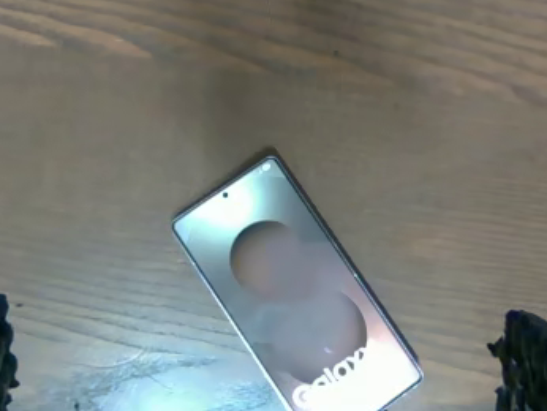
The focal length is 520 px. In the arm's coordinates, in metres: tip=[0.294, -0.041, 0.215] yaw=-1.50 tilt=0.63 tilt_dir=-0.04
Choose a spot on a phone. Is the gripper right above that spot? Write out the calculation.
Phone: at (296, 301)
Going straight down, the gripper lands at: (239, 277)
Gap right in the picture ≈ 0.034 m
Gap up in the picture ≈ -0.013 m
Picture right, in the arm's axes = (cos(yaw), sin(yaw)) = (cos(-1.50), sin(-1.50)) = (0.071, -0.997)
Picture up, in the arm's axes = (-sin(yaw), cos(yaw)) = (0.997, 0.071)
Move = gap right × picture right + gap up × picture up = 0.034 × (0.071, -0.997) + (-0.013) × (0.997, 0.071) = (-0.011, -0.035) m
New position = tip + move = (0.294, -0.041) + (-0.011, -0.035) = (0.283, -0.076) m
Length of the move = √((-0.011)² + (-0.035)²) = 0.037 m
Lined up (within 0.02 m)? 0.037 ≥ 0.02, so no
